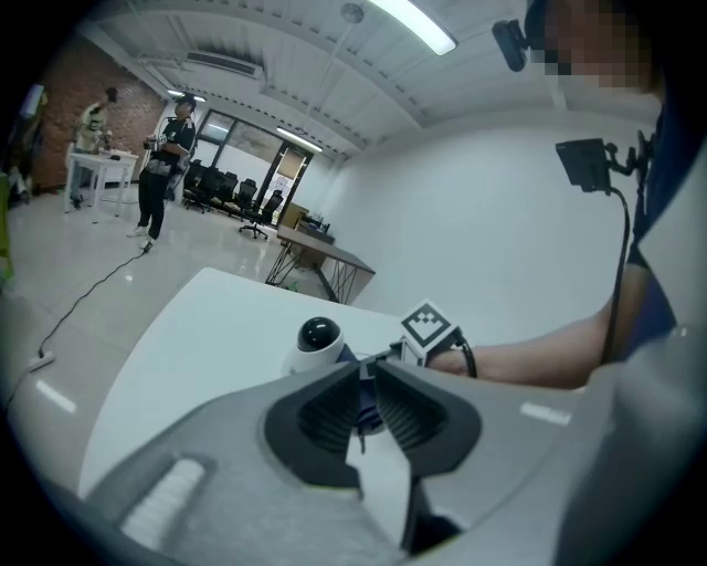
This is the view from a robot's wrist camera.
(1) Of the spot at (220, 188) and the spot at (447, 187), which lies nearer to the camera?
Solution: the spot at (447, 187)
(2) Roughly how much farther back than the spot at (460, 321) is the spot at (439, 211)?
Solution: 0.35 metres
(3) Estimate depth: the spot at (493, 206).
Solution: 0.90 metres
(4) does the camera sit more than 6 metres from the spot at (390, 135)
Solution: no
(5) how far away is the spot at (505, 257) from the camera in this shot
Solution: 0.79 metres
